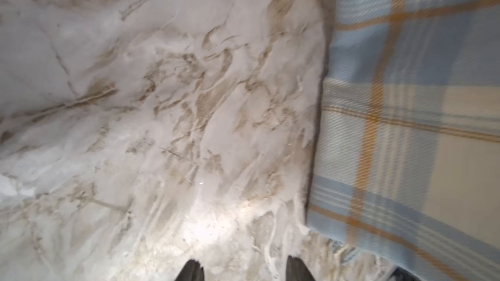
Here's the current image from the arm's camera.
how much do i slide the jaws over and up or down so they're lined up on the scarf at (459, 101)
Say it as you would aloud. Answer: right: sixteen centimetres; up: three centimetres
